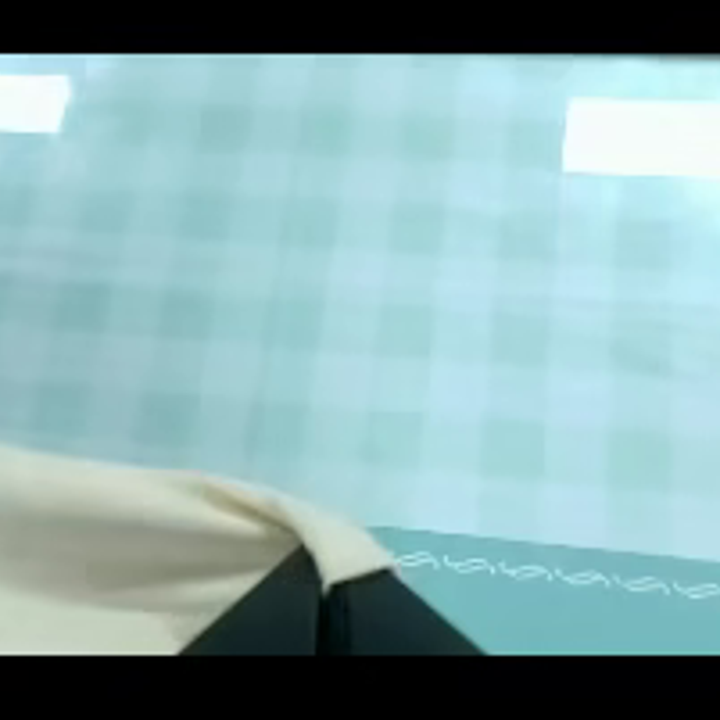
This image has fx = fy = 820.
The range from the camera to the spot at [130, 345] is 58.8 cm.
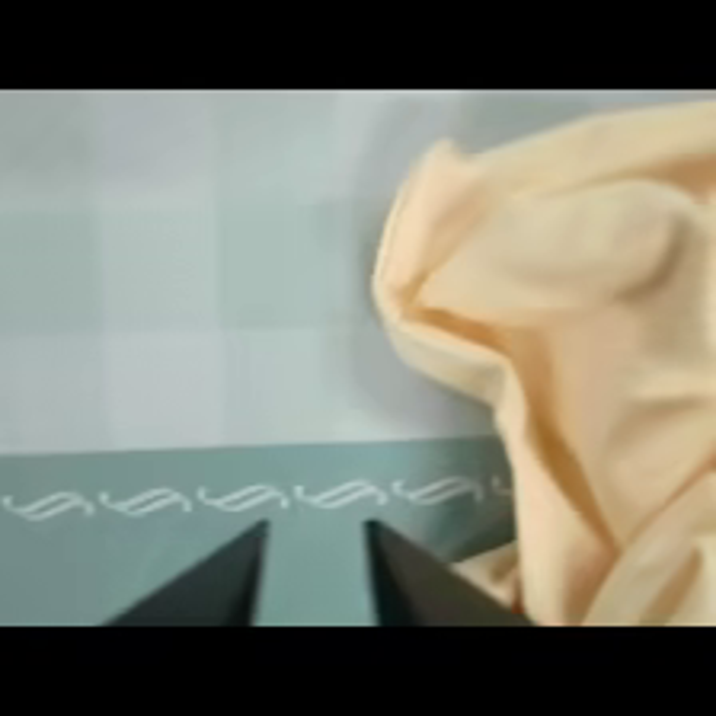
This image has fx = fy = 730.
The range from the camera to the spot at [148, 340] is 25.4 cm.
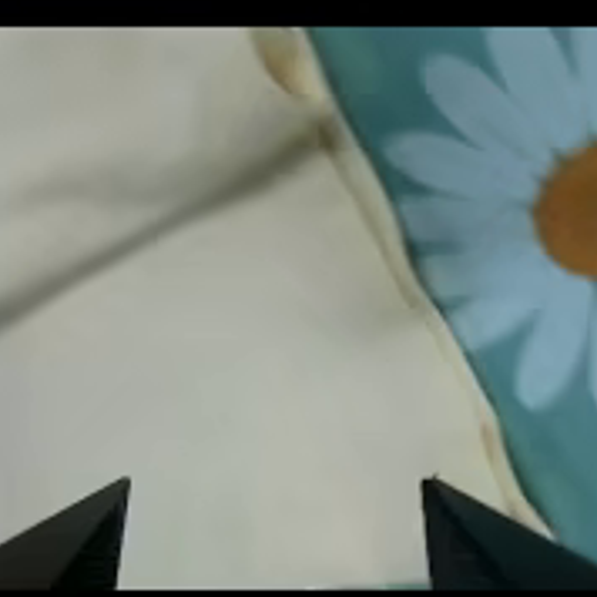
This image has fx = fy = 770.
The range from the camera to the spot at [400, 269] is 22.9 cm.
